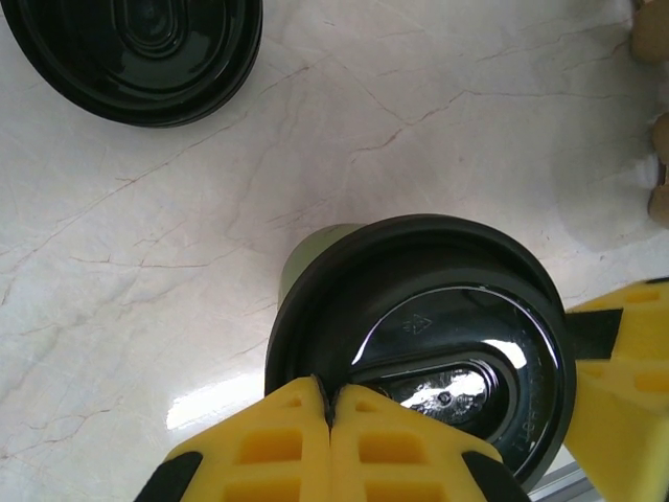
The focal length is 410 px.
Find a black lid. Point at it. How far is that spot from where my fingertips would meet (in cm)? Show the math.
Where the fingertips would meet: at (332, 407), depth: about 9.3 cm
Black lid: at (154, 63), depth: about 16.7 cm
Forward = object depth - fingertip depth = 16.7 - 9.3 = 7.4 cm
Right of the fingertips: about -7.2 cm
Down from the fingertips: about -11.3 cm
Total distance = sqrt(forward^2 + right^2 + down^2) = sqrt(7.4^2 + (-7.2)^2 + (-11.3)^2) = 15.3 cm
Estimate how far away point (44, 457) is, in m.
0.201
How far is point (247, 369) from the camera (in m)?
0.214
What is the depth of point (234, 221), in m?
0.199
